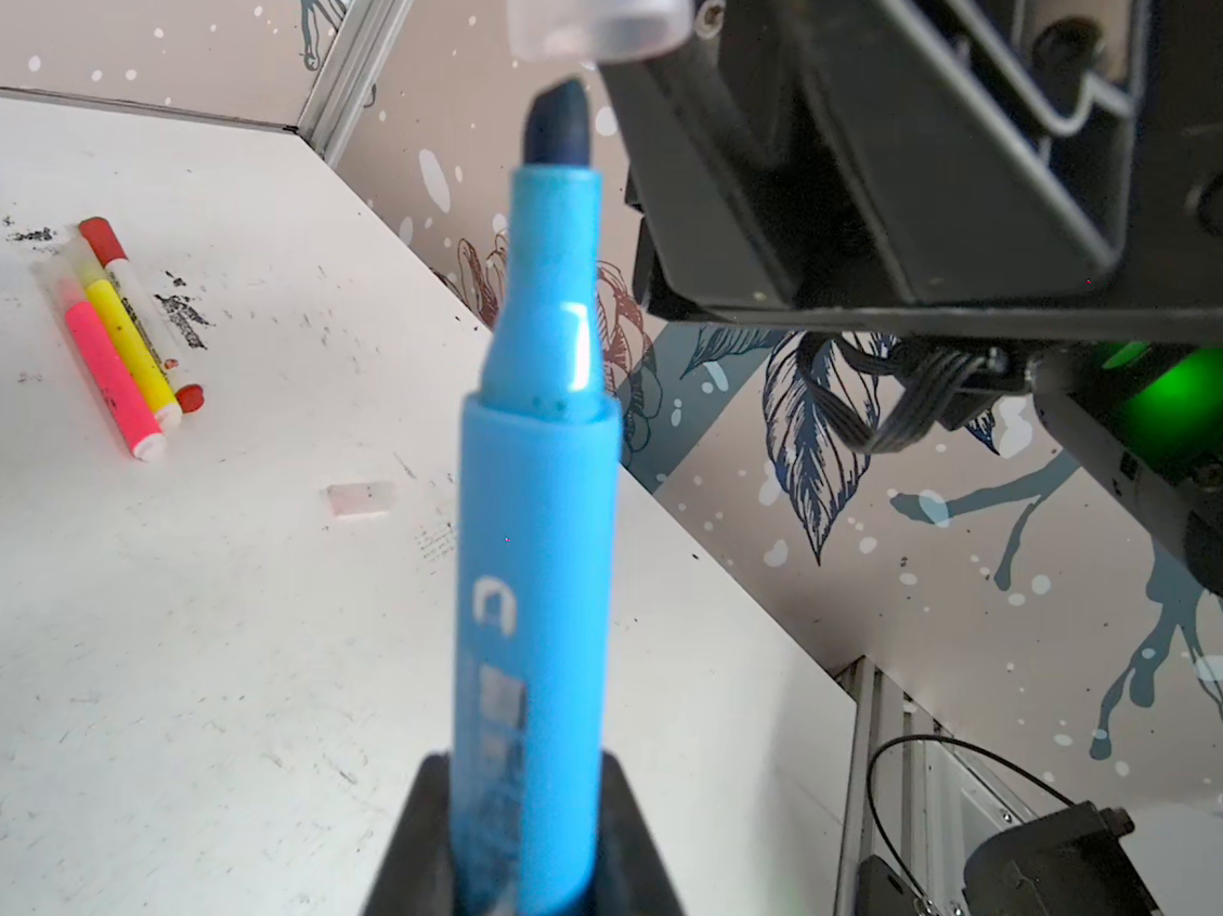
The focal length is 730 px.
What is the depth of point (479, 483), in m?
0.06
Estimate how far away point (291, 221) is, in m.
0.61
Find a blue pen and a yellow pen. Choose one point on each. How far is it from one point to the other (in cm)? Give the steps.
Blue pen: pixel (544, 886), depth ≈ 6.5 cm
Yellow pen: pixel (132, 349), depth ≈ 38.6 cm
Difference across the image ≈ 21.1 cm
Depth difference = 38.6 − 6.5 = 32.1 cm
Straight-line distance = √(difference across the image² + depth difference²) = √(21.1² + 32.1²) = 38.4 cm
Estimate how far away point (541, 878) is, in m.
0.07
